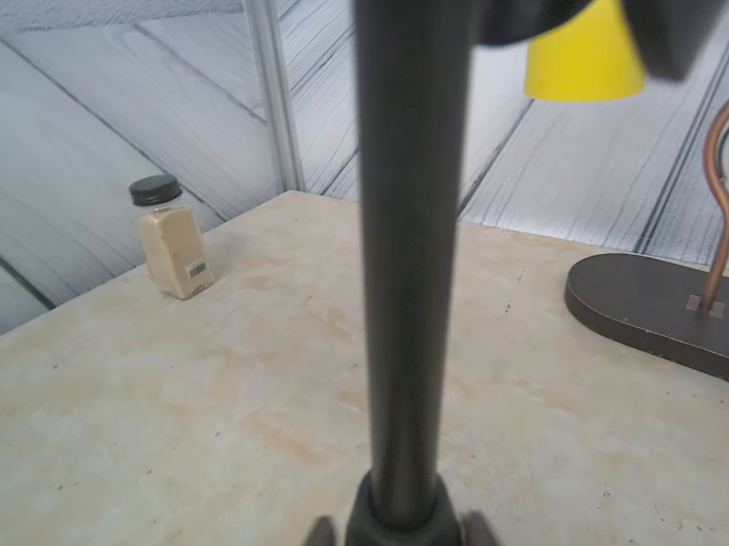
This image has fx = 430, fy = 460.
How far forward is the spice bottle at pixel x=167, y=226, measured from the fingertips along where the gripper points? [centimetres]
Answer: About 30.8 centimetres.
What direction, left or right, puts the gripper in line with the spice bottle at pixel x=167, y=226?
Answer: Left.
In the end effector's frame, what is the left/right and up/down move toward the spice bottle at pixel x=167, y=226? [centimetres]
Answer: 21.8 centimetres to the left and 5.0 centimetres down.
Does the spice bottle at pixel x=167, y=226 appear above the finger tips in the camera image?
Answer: Yes.
